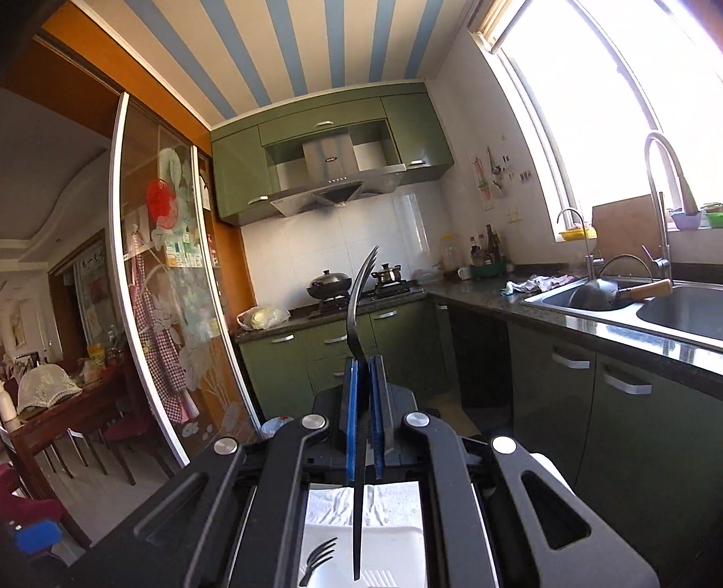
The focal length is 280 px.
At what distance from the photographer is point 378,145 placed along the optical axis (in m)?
2.15

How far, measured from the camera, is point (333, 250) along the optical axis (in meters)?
2.22

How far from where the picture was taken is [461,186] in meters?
1.89

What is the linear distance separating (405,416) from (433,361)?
178.1 cm

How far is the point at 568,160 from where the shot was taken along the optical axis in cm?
97.7

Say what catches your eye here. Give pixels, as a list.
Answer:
- black plastic fork [352, 320]
- sink [634, 307]
- holder [384, 562]

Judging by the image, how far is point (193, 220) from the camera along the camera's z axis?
146.1 centimetres

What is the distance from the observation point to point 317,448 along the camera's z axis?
0.07 meters

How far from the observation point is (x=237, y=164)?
176.3 centimetres

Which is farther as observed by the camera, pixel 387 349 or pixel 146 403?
pixel 387 349

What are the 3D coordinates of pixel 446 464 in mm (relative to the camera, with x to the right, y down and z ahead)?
(21, 42, 58)

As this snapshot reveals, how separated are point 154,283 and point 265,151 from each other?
4.266 feet

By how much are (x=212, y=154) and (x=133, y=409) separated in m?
1.86

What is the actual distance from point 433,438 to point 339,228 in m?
2.23

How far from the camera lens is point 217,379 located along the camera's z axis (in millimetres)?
1365

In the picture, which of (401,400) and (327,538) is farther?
(327,538)

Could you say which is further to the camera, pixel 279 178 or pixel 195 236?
pixel 279 178

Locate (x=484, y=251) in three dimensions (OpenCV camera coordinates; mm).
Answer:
(778, -275, 1649)
